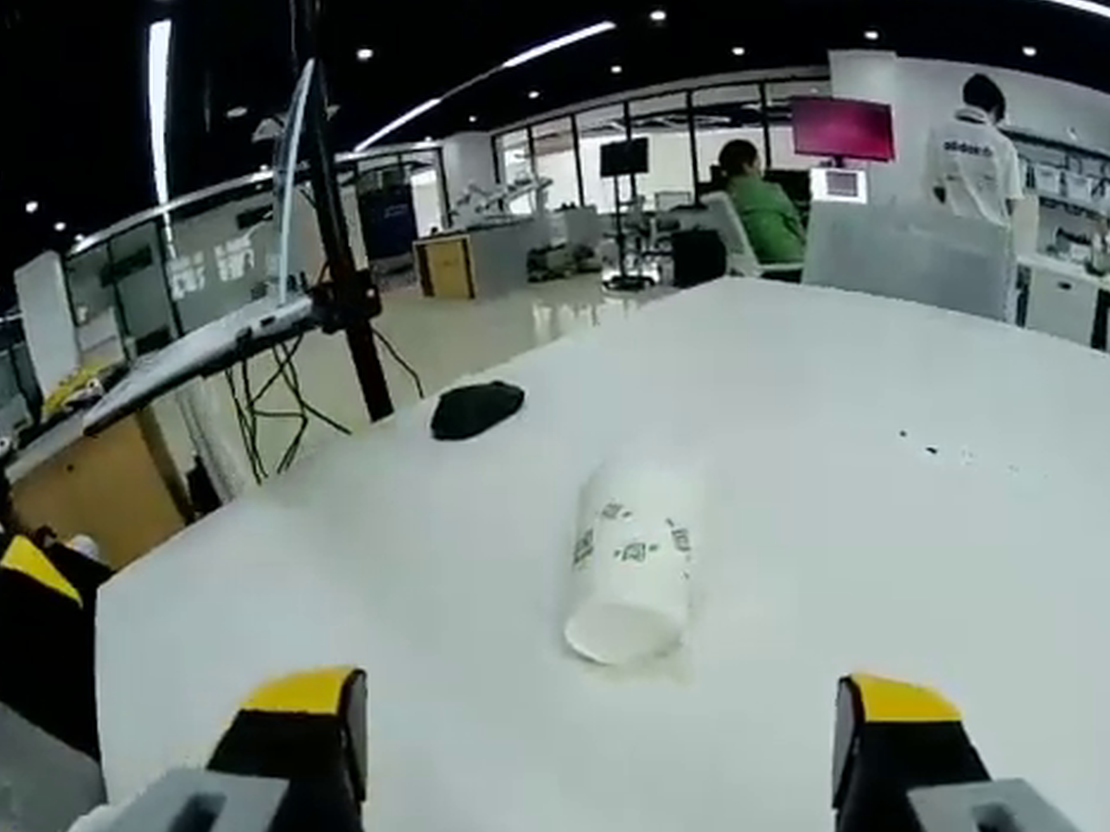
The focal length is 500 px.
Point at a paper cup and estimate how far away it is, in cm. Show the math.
Position in the image: (639, 503)
Opposite edges: (623, 664), (644, 458)
Size in the image = √((644 − 623)² + (664 − 458)²) = 207 px
Actual size ≈ 10.6 cm
Depth = focal length × actual size / size in the image = 500 × 10.6 / 207 = 25.6 cm
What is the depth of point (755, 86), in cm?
416.7
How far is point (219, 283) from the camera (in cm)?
415.1
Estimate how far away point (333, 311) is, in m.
0.537
